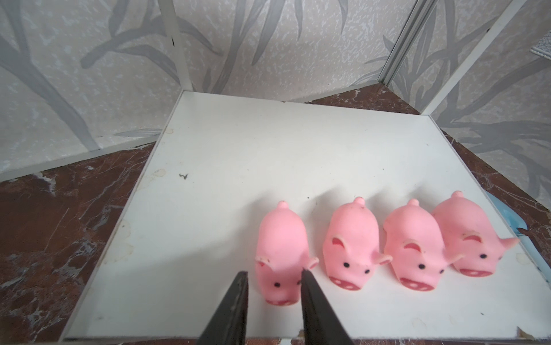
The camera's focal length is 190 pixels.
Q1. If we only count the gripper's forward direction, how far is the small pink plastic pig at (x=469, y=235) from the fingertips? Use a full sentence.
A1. The axial distance from the jaws to the small pink plastic pig at (x=469, y=235) is 1.1 inches.

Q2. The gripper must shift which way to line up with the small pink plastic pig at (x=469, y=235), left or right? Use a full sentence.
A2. Relative to the end effector, the small pink plastic pig at (x=469, y=235) falls on the right.

